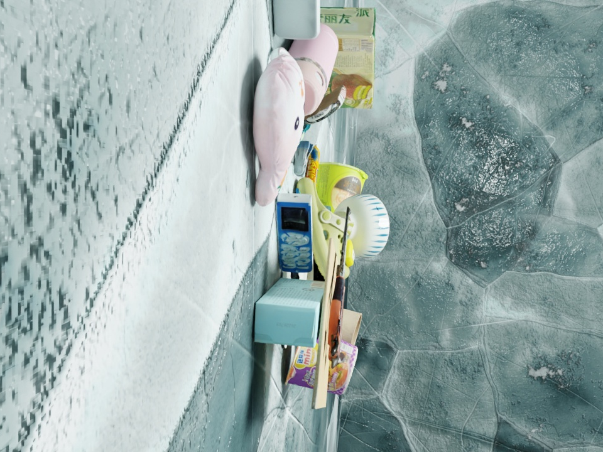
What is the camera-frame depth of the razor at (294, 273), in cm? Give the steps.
Opposite edges: (295, 182), (295, 278)
Physical size across the line of sight ≈ 14.5 cm
Size in pixels = 278 - 182 = 96 px
Focal length ≈ 580 px
Distance = focal length × physical size / size in pixels = 580 × 14.5 / 96 = 87.6 cm
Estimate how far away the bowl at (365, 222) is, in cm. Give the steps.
Opposite edges: (349, 197), (378, 254)
Physical size across the line of sight ≈ 11.3 cm
Size in pixels = √((378 - 349)² + (254 - 197)²) = 64 px
Distance = focal length × physical size / size in pixels = 580 × 11.3 / 64 = 102.4 cm
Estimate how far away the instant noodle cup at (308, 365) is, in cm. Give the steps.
Opposite edges: (289, 368), (354, 368)
Physical size across the line of sight ≈ 10.8 cm
Size in pixels = 354 - 289 = 65 px
Distance = focal length × physical size / size in pixels = 580 × 10.8 / 65 = 96.4 cm
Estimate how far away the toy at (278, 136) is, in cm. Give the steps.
Opposite edges: (280, 48), (270, 204)
Physical size across the line of sight ≈ 17.1 cm
Size in pixels = √((280 - 270)² + (204 - 48)²) = 156 px
Distance = focal length × physical size / size in pixels = 580 × 17.1 / 156 = 63.6 cm
